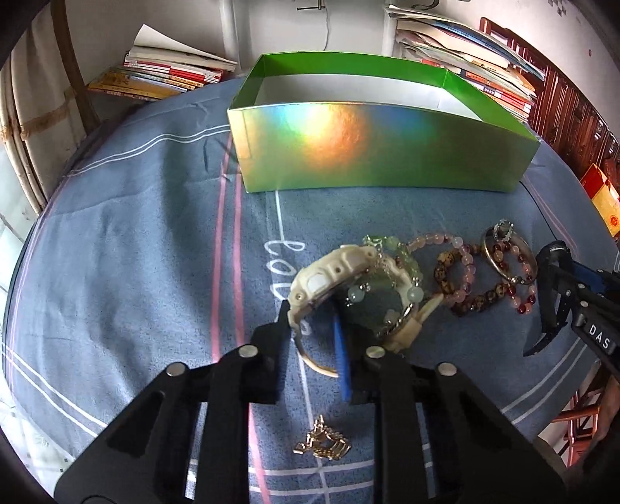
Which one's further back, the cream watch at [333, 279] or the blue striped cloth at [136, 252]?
the blue striped cloth
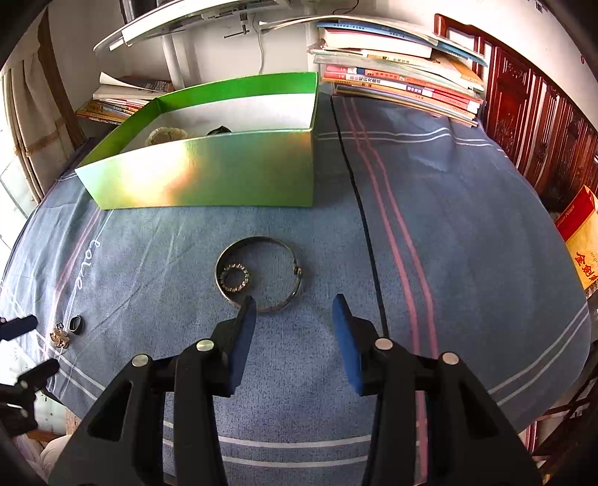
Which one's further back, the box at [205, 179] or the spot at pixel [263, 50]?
the spot at pixel [263, 50]
